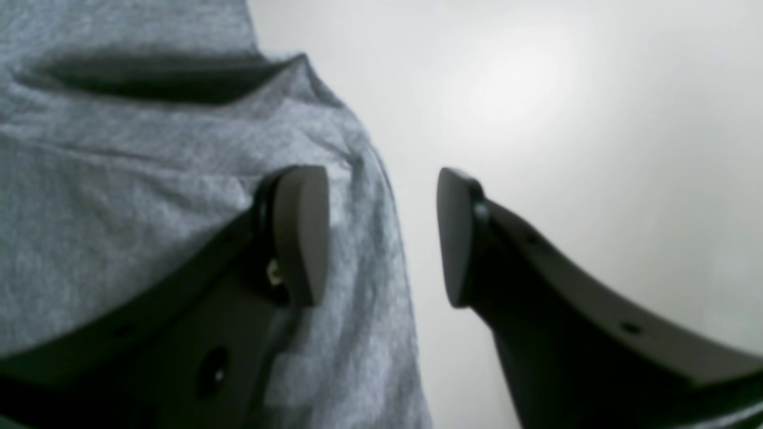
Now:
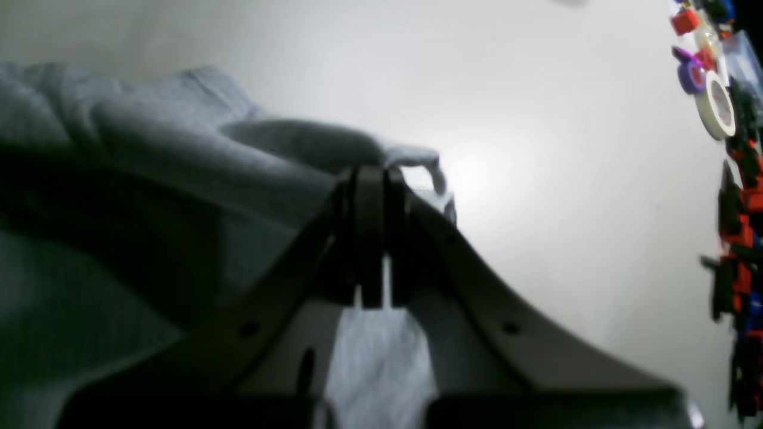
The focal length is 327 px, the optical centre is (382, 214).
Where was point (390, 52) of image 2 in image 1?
out of view
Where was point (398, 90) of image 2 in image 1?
out of view
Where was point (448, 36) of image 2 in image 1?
out of view
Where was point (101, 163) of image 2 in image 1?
out of view
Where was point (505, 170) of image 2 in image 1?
[496, 60]
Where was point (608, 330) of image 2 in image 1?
[697, 311]
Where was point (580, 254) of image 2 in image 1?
[656, 191]
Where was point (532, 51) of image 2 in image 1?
out of view
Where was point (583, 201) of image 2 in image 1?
[672, 93]
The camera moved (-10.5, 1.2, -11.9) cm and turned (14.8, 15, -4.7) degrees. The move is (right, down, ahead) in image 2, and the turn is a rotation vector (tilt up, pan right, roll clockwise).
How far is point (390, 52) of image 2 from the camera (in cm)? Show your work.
In image 1: out of view, so can't triangulate
Depth by eye ≈ 27.9 cm
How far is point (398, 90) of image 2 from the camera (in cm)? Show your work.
In image 1: out of view, so can't triangulate
Depth by eye ≈ 27.6 cm
